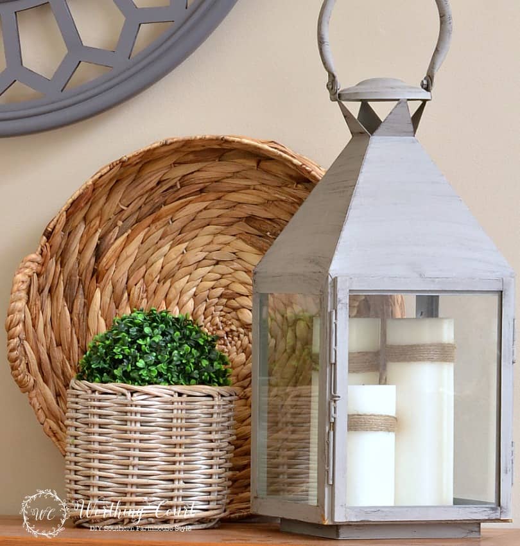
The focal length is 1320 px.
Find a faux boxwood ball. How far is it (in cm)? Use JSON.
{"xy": [154, 352], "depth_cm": 153.2}
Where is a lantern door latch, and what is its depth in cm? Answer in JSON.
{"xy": [332, 397], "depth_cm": 144.2}
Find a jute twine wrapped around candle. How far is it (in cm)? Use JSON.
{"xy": [421, 352], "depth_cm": 147.5}
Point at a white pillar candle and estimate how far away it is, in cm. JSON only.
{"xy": [422, 415], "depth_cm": 147.1}
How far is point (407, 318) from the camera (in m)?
1.468
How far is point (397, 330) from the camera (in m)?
1.471
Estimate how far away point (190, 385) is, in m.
1.545
